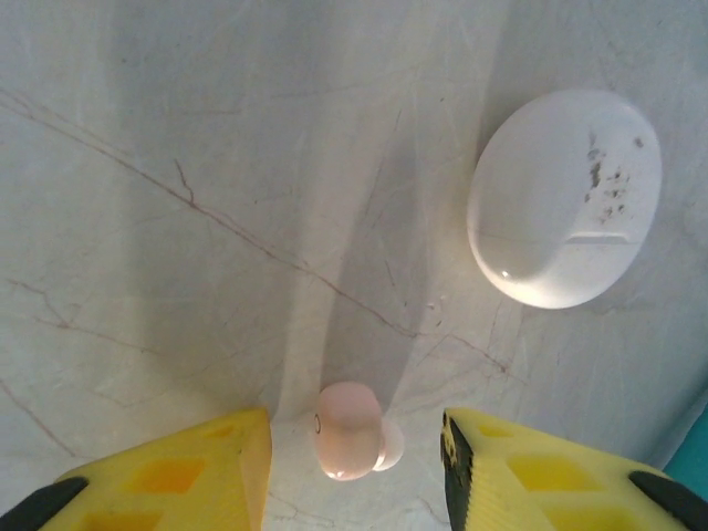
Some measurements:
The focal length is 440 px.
How far away does the pale pink earbud near (349, 429) sit from the point where this was shot? Use cm. Answer in a sentence. Answer: Its depth is about 9.2 cm.
How far away does the point at (439, 419) sit from the point where this was shot? Use cm. Answer in a sentence. Answer: Its depth is about 11.9 cm.
How far away does the closed white oval case near (564, 199) sit from the point where this was shot? Use cm. Answer in a sentence. Answer: Its depth is about 8.6 cm.
How far away does the point at (561, 176) sit from the point where this was shot? Use cm. Answer in a sentence. Answer: Its depth is about 8.5 cm.
How far away does the point at (84, 263) sit from the point where this was shot? Use cm. Answer in a sentence. Answer: Its depth is about 7.1 cm.
How far away does the point at (70, 383) sit from the point where this was shot? Use cm. Answer in a sentence. Answer: Its depth is about 7.5 cm.
Who is nearer to the camera, the point at (698, 219) or the point at (351, 398)? Answer in a sentence. Answer: The nearer one is the point at (351, 398).
